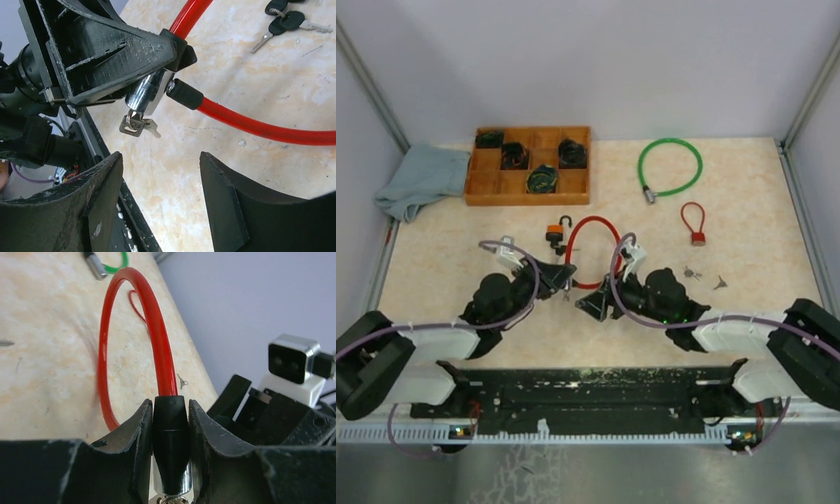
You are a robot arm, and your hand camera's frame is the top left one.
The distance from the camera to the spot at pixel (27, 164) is 36cm.
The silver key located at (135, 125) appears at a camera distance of 15cm.
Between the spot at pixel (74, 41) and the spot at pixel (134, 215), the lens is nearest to the spot at pixel (74, 41).
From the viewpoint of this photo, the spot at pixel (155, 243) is 27cm away.
